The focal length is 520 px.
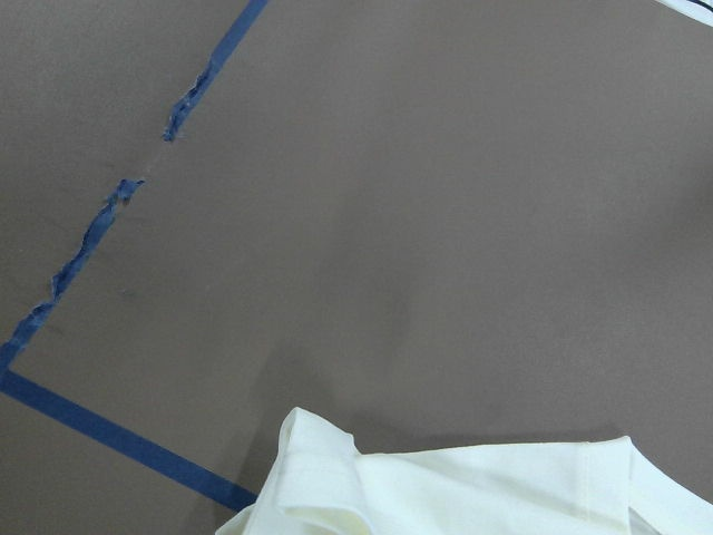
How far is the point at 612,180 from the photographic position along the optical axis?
31.2cm

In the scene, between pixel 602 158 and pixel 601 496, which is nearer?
pixel 601 496

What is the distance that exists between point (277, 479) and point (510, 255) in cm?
16.8

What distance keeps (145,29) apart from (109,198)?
0.110 metres

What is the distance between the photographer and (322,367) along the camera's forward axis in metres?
0.258

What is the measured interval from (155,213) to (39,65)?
0.374 feet

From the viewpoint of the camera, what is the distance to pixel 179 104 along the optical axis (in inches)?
11.54

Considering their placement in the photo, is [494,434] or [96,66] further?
[96,66]

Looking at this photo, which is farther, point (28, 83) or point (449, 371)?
point (28, 83)

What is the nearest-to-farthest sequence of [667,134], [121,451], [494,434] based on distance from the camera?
[121,451] < [494,434] < [667,134]

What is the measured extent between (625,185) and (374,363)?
0.189 m

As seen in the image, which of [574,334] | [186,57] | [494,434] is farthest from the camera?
[186,57]

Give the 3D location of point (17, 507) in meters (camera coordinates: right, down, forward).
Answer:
(-0.148, 0.104, 0.224)

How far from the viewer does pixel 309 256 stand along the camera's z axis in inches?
10.83

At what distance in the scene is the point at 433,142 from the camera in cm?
30.5

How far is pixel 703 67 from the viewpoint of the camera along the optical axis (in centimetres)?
34.7

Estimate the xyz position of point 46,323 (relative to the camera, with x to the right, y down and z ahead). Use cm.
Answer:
(-15.0, 2.6, 24.9)

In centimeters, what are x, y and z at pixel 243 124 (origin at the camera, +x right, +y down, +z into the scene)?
(-6.4, -8.3, 29.4)

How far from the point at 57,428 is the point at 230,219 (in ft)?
0.419

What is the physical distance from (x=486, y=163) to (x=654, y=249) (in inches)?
4.31

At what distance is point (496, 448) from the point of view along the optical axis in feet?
0.828

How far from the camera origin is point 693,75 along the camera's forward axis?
0.344 meters

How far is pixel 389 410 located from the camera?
0.256m
